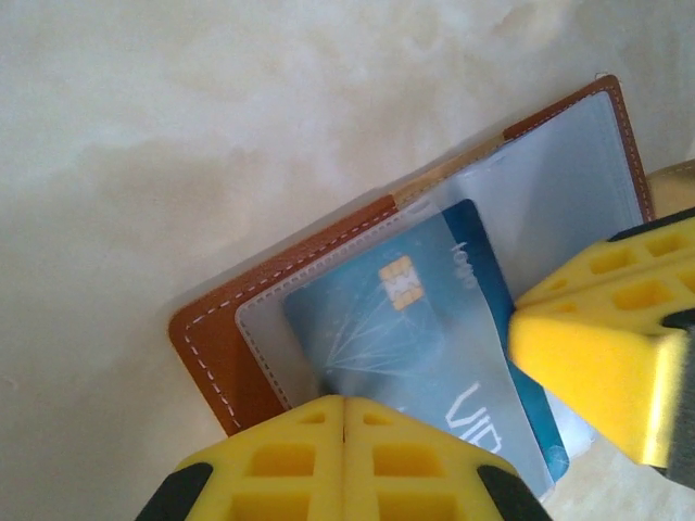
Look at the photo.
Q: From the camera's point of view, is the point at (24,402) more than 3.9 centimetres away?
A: yes
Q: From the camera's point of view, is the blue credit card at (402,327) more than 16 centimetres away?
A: no
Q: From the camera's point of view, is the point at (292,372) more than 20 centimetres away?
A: no
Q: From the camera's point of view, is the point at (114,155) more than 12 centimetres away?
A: no
